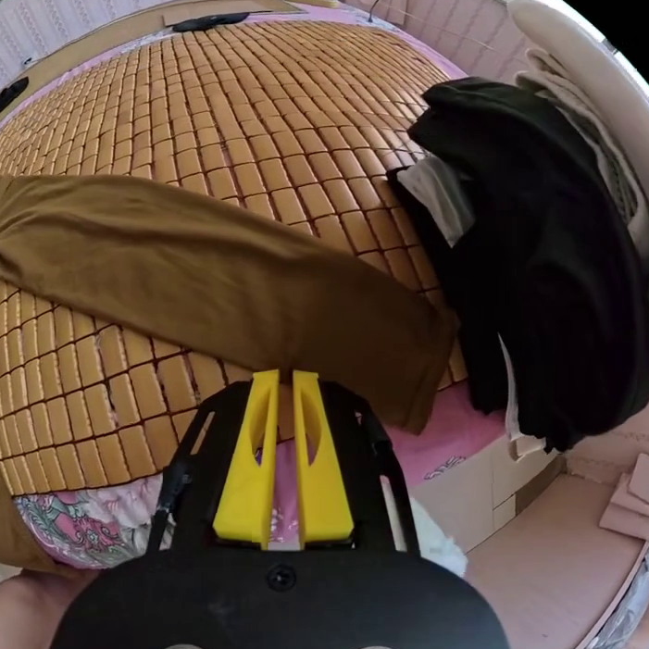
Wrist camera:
> For this image, determine the depth of the point at (374, 246). A rough figure will do.
About 23 centimeters
> Which is nearest the camera out of the point at (409, 388) and the point at (393, 162)?
The point at (409, 388)
> What's the z-distance of the point at (416, 198) from the camera? A rough figure will do.
About 22 centimeters
> what depth is the point at (107, 257) at
A rough figure will do.
About 18 centimeters
